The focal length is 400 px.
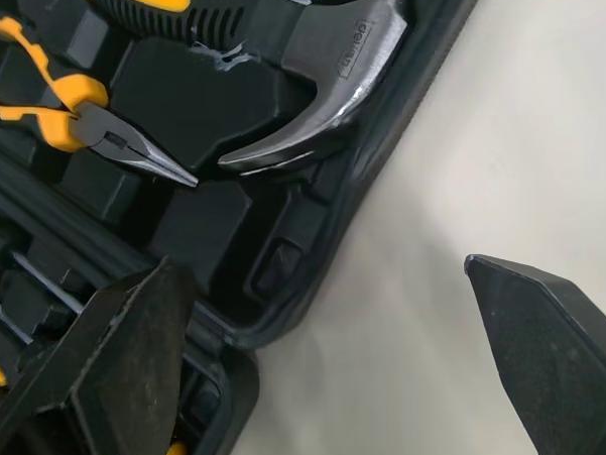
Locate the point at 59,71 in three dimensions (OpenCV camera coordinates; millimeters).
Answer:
(-110, -71, 178)

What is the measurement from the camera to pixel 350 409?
0.491 ft

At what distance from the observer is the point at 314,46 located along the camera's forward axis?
5.11 inches

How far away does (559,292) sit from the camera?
69 mm

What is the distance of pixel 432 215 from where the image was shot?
14.5cm

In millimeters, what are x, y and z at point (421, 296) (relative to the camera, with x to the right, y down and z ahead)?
(43, 25, 143)

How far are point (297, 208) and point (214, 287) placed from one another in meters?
0.041

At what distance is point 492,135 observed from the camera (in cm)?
14.0

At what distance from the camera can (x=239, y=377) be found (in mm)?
144

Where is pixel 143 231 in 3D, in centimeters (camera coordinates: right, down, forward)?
(-6.4, 0.2, 15.8)

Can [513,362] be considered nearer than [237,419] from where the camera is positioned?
Yes

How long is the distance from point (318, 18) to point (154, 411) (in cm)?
12.3

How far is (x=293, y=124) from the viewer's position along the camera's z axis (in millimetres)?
129

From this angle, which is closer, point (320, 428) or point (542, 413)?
point (542, 413)

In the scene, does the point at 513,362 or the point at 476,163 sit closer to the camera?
the point at 513,362

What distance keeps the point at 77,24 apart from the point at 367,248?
0.522 feet

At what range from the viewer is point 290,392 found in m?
0.158

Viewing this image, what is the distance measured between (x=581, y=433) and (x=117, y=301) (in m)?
0.079

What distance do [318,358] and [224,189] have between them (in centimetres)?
7.5

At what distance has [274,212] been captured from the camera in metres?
0.143

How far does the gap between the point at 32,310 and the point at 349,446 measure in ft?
0.476
